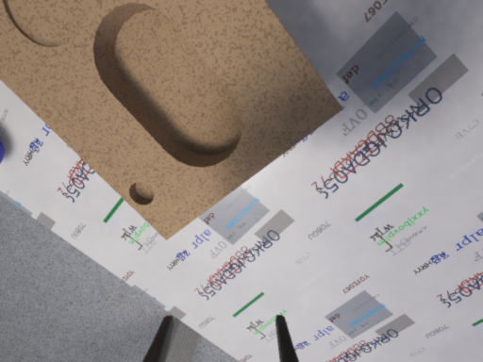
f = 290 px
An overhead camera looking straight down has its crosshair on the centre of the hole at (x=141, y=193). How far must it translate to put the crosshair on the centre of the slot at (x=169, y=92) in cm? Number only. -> 7.0
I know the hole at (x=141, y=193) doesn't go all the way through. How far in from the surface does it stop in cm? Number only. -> 0.9
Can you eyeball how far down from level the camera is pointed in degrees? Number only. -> 66
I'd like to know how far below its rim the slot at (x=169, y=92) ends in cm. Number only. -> 2.3
